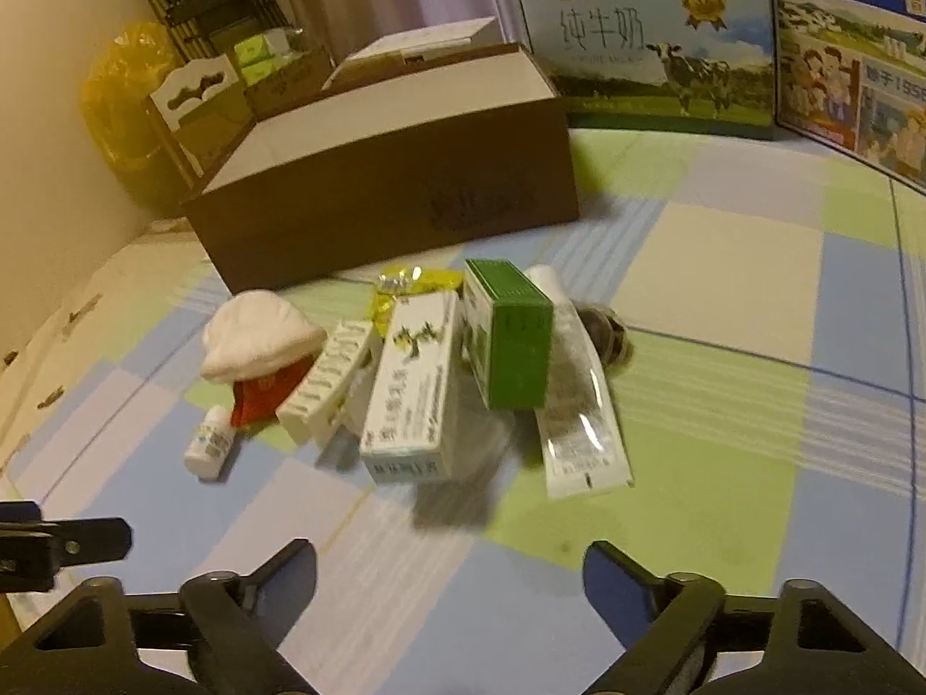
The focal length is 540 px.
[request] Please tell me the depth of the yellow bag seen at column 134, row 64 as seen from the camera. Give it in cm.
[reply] 116.2 cm.
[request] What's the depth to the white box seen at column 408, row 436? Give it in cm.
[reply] 24.9 cm.
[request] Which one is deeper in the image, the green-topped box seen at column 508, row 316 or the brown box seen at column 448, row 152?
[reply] The brown box.
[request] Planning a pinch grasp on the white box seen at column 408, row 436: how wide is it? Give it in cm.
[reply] 4.2 cm.
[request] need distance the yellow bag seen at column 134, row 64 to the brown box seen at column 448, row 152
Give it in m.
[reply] 1.491 m.
